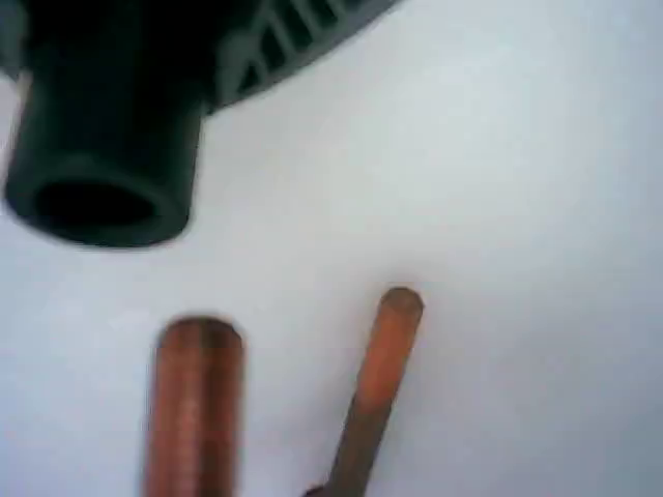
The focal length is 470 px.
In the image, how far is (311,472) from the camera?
0.613 ft

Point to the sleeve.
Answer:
[103, 155]
